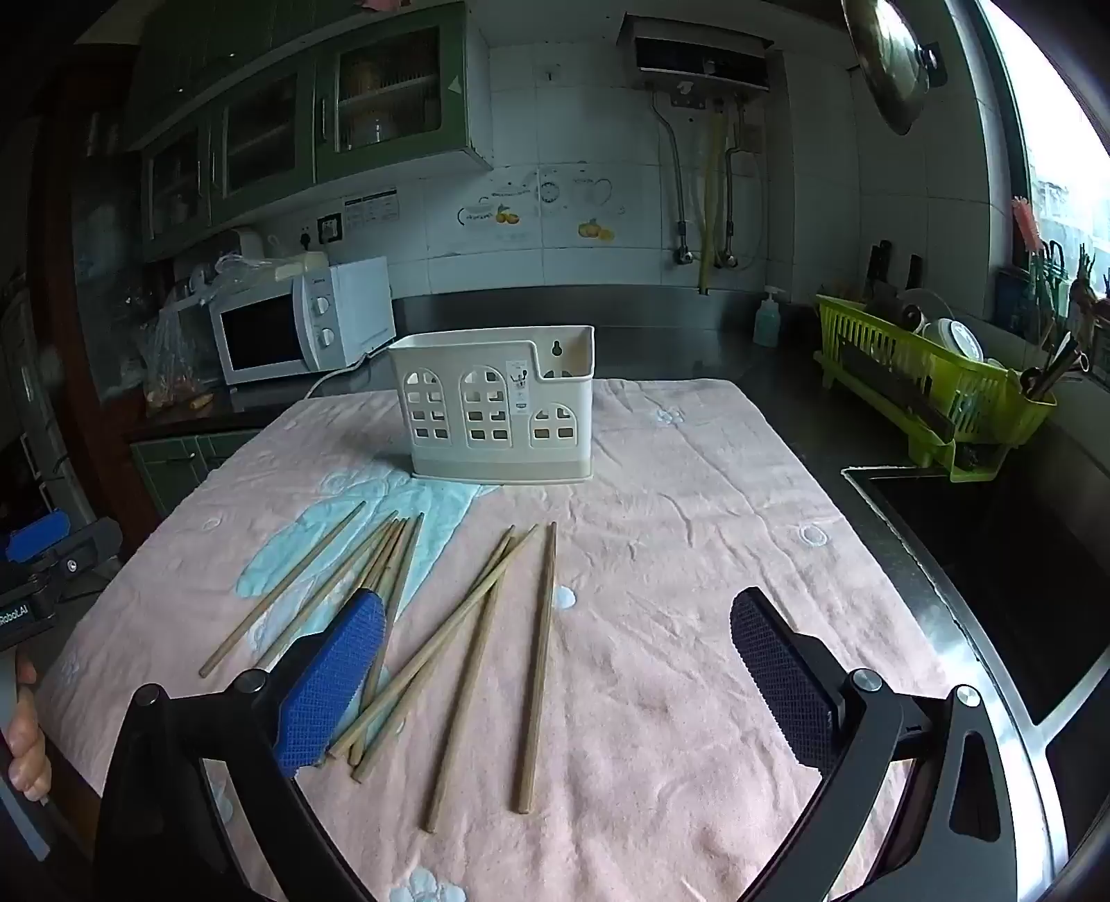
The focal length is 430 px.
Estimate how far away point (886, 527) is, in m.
0.353
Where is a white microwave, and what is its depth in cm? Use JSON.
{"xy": [318, 320], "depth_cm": 81.4}
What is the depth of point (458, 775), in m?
0.183
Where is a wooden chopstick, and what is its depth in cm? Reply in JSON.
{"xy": [526, 787], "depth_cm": 17.6}
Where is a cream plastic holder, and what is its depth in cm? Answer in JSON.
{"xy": [499, 405], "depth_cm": 38.7}
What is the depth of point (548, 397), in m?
0.382
